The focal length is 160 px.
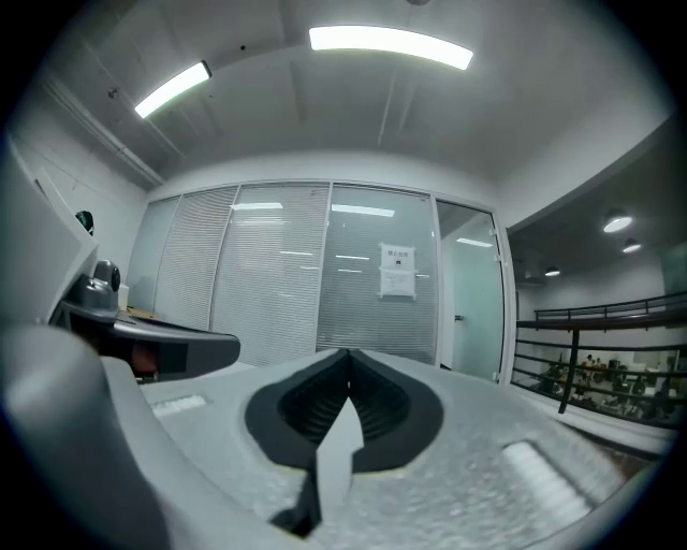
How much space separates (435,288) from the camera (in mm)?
1470

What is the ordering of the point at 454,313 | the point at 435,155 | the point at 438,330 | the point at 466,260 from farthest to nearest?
1. the point at 454,313
2. the point at 466,260
3. the point at 435,155
4. the point at 438,330

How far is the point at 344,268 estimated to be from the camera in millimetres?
1507

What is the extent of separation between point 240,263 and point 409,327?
70.02 inches

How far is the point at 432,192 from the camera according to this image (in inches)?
65.65

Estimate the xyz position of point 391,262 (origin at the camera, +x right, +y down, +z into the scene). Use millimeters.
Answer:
(443, -64, 1514)

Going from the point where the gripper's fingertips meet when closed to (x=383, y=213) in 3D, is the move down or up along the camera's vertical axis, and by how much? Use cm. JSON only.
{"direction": "up", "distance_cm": 64.1}

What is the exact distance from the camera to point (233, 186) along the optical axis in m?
1.702

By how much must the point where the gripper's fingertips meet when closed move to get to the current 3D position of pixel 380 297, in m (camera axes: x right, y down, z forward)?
(0.334, 0.201, 1.348)

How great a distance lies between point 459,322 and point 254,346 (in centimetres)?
283.3

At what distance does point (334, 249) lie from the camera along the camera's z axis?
5.064 ft

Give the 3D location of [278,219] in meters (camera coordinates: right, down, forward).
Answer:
(-0.701, -0.526, 1.609)

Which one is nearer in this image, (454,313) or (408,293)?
(408,293)

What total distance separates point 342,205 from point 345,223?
0.714 feet

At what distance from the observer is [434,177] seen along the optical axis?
67.98 inches

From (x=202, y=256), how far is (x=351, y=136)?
240.5 cm

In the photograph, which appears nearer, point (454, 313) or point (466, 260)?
point (466, 260)

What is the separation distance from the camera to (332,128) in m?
1.852

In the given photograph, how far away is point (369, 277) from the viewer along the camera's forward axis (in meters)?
1.489

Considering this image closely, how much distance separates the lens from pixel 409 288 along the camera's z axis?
1.468 metres

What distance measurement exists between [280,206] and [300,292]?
96.2cm

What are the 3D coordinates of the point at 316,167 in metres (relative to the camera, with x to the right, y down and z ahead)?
(-0.344, -1.228, 1.747)

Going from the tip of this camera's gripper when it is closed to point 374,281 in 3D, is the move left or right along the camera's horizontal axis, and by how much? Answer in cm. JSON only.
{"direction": "right", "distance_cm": 27.8}

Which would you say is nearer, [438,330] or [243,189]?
[438,330]

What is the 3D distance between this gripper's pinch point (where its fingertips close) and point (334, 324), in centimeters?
137.5

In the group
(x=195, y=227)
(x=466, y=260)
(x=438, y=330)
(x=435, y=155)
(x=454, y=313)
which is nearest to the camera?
(x=438, y=330)

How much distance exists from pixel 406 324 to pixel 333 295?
2.385ft
